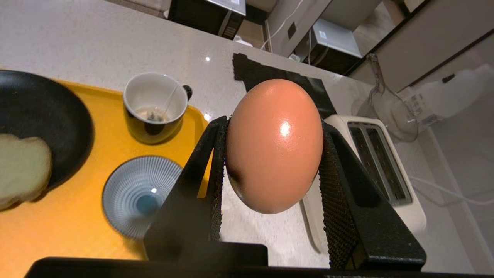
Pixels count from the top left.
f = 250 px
| required jaw opening for the brown egg (cm) | 4.2 |
| nearer of the blue-striped bowl and the brown egg | brown egg |
| the brown egg long side (cm) | 6.1 |
